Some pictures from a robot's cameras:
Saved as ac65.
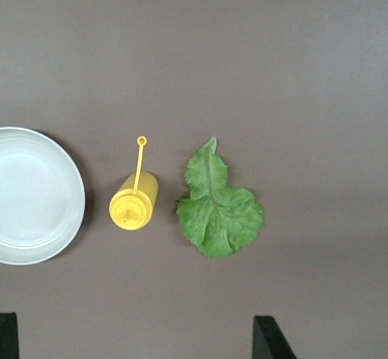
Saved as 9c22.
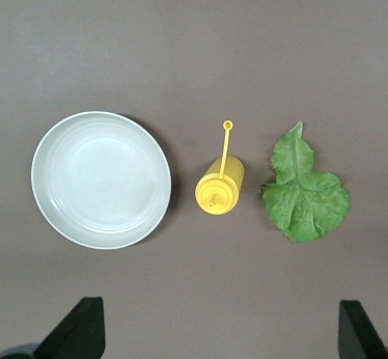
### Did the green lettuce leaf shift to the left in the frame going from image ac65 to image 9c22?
no

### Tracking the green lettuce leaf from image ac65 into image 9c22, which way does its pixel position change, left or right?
right

